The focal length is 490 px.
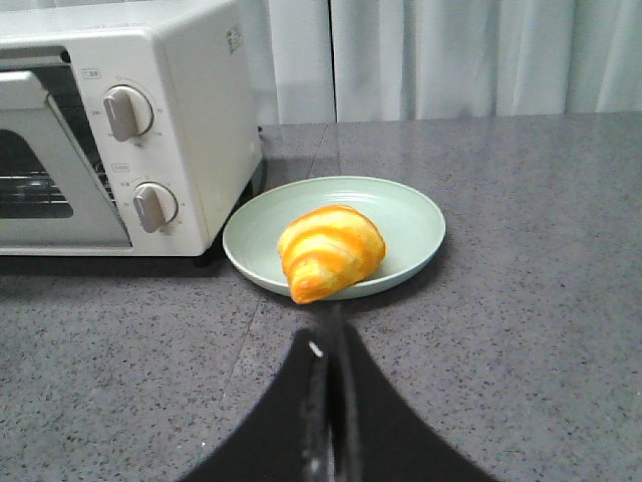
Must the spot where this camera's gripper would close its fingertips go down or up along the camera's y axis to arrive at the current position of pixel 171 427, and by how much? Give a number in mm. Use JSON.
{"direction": "down", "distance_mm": 87}

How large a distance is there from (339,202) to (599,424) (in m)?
0.304

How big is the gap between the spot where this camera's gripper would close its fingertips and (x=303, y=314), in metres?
0.267

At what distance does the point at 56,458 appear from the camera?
0.288 metres

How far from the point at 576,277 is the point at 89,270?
420mm

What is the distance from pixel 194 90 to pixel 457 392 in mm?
288

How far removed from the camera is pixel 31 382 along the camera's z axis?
0.343 m

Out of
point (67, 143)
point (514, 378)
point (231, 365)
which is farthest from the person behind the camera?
point (67, 143)

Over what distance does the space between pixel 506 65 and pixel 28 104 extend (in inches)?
23.36

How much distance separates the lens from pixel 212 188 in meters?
0.422

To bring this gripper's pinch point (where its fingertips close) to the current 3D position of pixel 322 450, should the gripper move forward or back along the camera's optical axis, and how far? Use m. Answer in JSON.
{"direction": "back", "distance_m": 0.030}

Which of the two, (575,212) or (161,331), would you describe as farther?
(575,212)

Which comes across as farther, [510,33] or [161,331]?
[510,33]

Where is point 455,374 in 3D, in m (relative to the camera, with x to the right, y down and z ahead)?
(0.089, 0.093, 0.318)

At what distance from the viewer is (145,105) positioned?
348mm

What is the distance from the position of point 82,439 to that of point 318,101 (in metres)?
0.572

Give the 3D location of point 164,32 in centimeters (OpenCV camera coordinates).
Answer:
(-10.5, -13.4, 34.0)

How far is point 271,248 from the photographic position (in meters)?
0.458

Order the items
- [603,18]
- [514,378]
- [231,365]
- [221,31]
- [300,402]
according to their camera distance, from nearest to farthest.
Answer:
[300,402] → [514,378] → [231,365] → [221,31] → [603,18]

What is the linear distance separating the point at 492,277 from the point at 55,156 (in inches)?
13.82

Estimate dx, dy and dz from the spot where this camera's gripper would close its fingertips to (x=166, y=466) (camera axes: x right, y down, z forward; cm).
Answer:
(-8.8, 10.1, 16.2)

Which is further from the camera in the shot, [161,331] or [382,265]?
[382,265]

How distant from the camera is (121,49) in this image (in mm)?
332

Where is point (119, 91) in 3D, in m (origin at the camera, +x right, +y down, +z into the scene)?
(-0.136, -0.094, 0.341)

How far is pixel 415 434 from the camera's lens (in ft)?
0.233

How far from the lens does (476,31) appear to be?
0.668 m

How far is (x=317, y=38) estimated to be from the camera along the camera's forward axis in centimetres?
69.8
